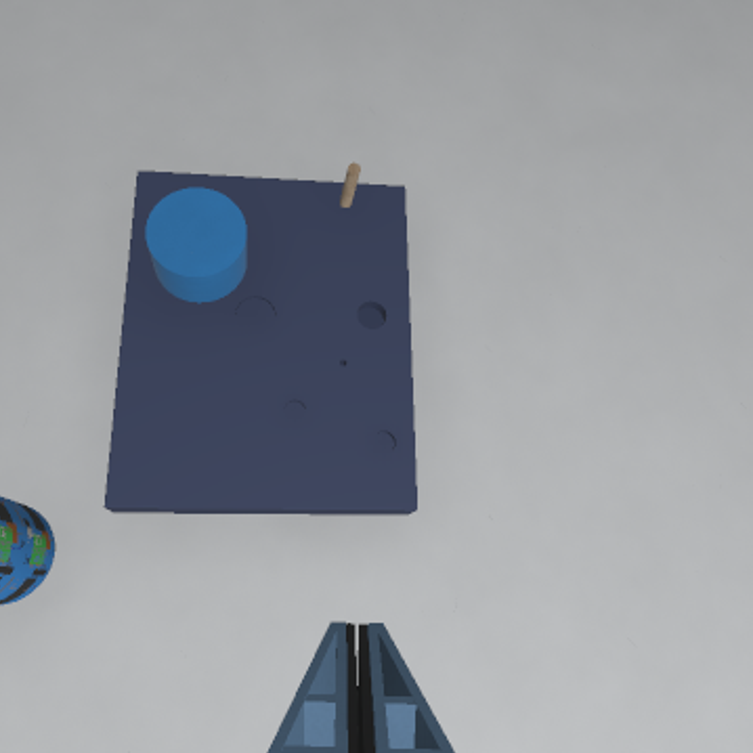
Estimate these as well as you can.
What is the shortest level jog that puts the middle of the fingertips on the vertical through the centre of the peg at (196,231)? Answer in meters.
0.205

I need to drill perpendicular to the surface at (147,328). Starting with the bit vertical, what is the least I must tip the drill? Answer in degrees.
0

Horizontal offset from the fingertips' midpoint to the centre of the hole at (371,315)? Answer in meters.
0.173

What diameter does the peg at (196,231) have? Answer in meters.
0.055

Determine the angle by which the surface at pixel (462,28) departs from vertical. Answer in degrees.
90

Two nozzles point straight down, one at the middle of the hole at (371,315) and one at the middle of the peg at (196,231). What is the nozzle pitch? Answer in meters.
0.108

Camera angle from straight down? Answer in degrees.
19

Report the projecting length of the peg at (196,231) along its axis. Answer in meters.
0.037

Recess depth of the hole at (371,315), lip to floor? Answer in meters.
0.010

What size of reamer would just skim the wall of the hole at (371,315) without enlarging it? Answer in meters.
0.018

